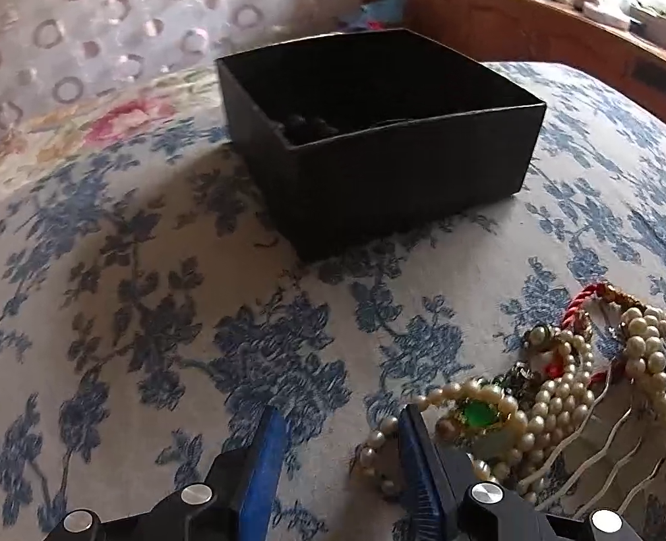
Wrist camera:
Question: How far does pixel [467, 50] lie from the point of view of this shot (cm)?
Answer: 149 cm

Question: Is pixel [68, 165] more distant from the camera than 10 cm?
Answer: yes

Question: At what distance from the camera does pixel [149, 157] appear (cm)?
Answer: 24 cm

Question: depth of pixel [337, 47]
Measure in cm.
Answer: 23 cm

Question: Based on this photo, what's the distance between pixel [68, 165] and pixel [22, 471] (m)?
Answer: 0.22 m

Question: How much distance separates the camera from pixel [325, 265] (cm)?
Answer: 17 cm

